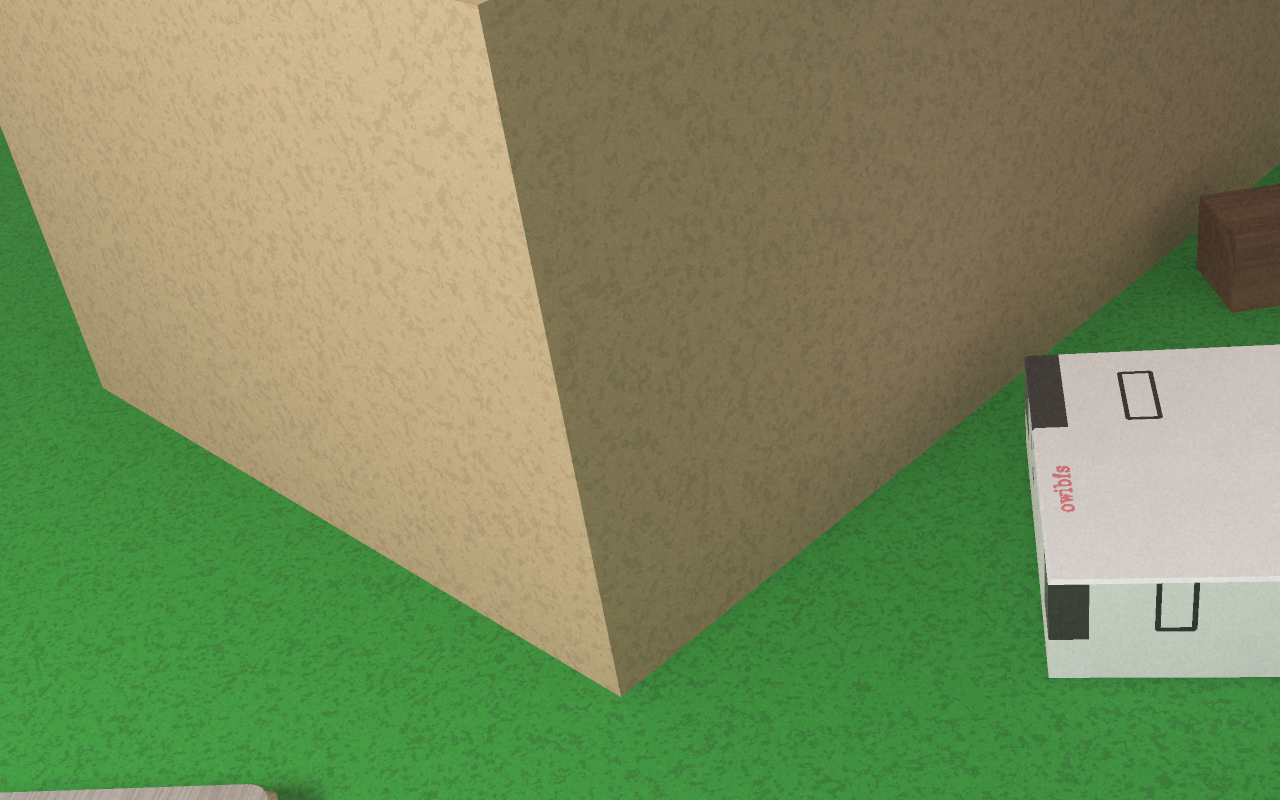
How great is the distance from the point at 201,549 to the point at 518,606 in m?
0.115

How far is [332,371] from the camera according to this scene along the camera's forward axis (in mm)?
397

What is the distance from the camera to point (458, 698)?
14.84 inches

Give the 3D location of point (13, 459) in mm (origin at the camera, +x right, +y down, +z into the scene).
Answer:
(-205, 19, 506)

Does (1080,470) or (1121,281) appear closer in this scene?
(1080,470)

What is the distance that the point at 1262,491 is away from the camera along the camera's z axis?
35.3cm

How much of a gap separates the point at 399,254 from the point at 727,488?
0.319 ft

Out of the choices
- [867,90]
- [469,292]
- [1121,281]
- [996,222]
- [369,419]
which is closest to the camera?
[469,292]

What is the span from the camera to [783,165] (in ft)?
1.161

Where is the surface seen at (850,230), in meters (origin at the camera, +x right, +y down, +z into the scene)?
(0.052, -0.042, 0.379)

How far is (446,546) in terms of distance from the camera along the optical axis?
1.308ft

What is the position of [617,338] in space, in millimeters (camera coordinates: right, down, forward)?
(-5, -13, 331)

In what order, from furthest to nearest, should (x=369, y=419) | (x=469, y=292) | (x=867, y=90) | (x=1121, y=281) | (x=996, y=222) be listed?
(x=1121, y=281) > (x=996, y=222) > (x=369, y=419) > (x=867, y=90) > (x=469, y=292)

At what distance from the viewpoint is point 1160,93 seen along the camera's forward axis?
18.58 inches

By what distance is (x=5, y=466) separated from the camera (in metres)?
0.503

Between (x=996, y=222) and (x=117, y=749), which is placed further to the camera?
(x=996, y=222)

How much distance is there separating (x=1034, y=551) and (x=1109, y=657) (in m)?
0.049

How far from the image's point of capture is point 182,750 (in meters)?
0.376

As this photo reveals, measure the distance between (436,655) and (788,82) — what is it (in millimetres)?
166

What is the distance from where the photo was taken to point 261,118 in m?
0.359

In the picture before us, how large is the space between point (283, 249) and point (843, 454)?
153mm

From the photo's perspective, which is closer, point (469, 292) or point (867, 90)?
point (469, 292)

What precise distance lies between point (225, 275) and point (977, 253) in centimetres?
20.5
